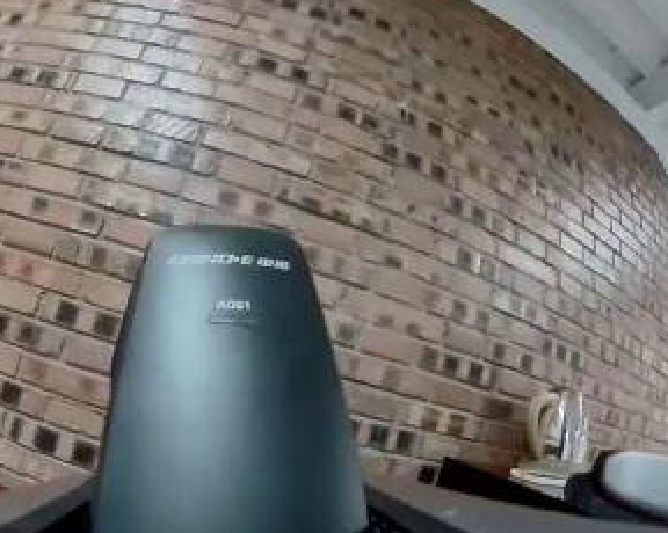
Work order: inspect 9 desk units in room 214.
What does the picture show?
A dark, smooth plastic device with pale lettering stands in front of a brick-patterned wall, with a shiny handled object and other items at the lower right.
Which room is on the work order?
The work order lists room 214.
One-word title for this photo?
Bricks
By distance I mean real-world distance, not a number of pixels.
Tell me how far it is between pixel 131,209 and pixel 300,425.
62.7 centimeters
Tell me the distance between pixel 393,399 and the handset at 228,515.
67.6 centimeters
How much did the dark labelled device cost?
The photo doesn't show what the device cost, so I can't tell.
